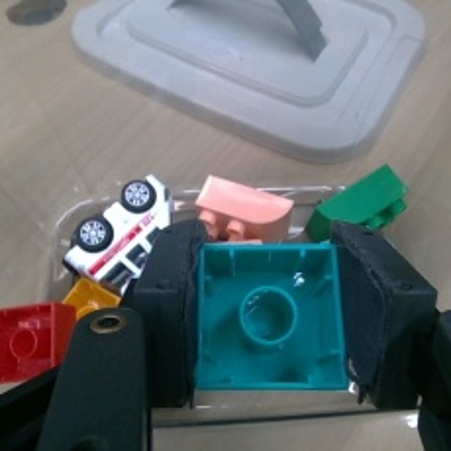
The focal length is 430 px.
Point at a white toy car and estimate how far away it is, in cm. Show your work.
Position in the image: (114, 236)
Endpoints: (92, 278), (152, 177)
Size in pixels = sqrt((152 - 92)**2 + (278 - 177)**2) = 117 px
Actual size ~ 5.7 cm
Depth = focal length * actual size / size in pixels = 430 * 5.7 / 117 = 20.9 cm
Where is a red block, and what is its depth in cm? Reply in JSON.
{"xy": [32, 328], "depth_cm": 18.3}
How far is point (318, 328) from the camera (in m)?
0.10
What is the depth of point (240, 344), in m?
0.10
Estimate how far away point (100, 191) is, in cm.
26.7
